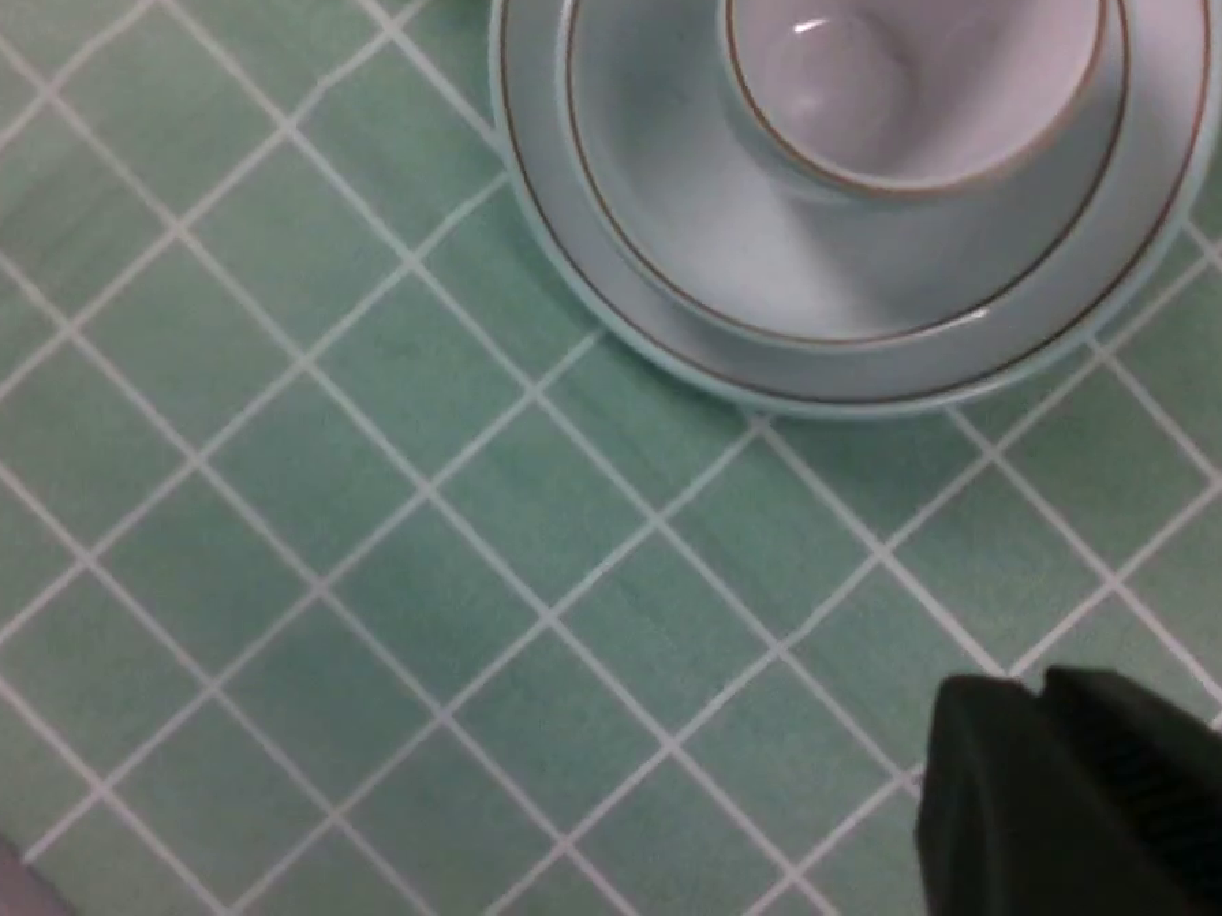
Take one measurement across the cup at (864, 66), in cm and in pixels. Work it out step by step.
Actual size ≈ 7.6 cm
Opposite edges: (724, 66), (1094, 66)
Apparent size = 1094 - 724 = 370 px
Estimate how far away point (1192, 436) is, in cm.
33.2
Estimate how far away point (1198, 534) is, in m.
0.333
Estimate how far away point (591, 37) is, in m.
0.288
